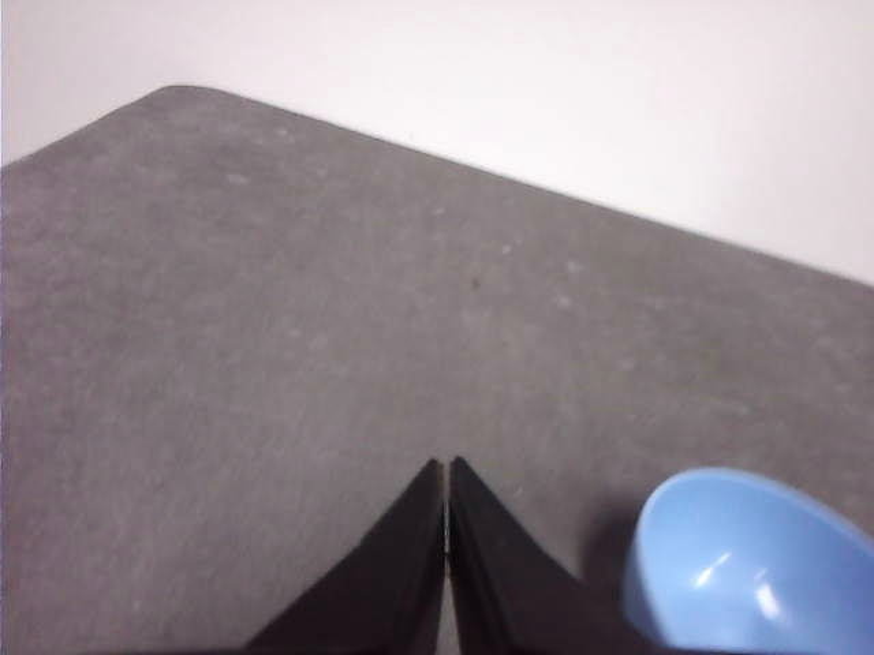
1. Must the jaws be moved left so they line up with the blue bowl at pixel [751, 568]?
no
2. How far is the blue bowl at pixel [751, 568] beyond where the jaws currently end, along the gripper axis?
13.0 centimetres
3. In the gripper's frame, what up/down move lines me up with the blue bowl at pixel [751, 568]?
down 13.8 centimetres
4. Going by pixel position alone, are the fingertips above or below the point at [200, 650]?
above
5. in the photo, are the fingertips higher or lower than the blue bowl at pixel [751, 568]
higher
